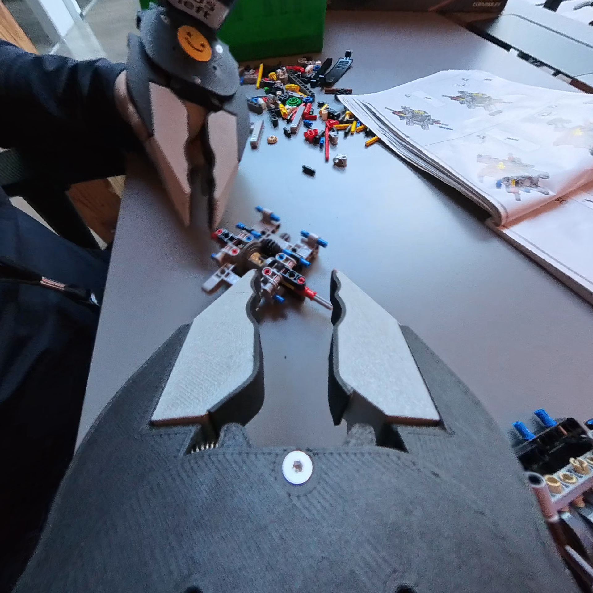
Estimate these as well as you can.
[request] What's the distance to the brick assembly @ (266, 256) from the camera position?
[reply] 19.8 centimeters
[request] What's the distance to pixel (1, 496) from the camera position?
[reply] 18.4 centimeters
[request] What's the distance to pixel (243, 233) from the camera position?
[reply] 20.3 centimeters
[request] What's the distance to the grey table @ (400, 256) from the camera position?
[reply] 20.9 centimeters
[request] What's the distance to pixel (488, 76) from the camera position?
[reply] 34.3 centimeters
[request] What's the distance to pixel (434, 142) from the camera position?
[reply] 26.8 centimeters
